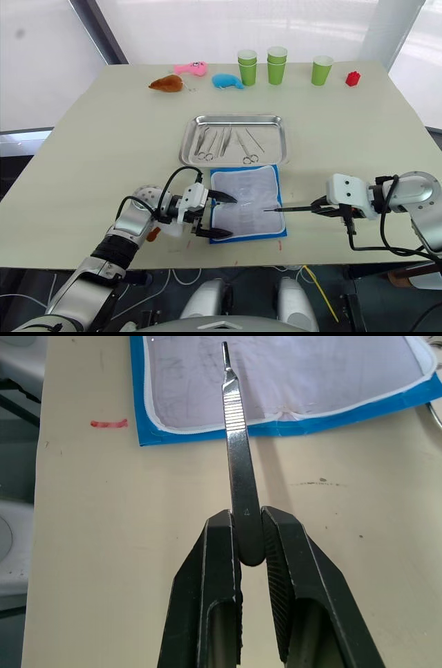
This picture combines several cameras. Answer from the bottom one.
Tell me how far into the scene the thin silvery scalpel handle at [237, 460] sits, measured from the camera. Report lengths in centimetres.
10.9
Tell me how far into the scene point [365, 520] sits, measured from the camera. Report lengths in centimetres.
16.2
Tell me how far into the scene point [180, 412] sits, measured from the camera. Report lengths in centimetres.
16.3
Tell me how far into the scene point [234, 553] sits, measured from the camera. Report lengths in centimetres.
7.0
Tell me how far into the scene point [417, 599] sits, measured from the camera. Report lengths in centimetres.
15.0
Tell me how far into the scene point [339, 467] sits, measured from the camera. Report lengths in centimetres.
16.9
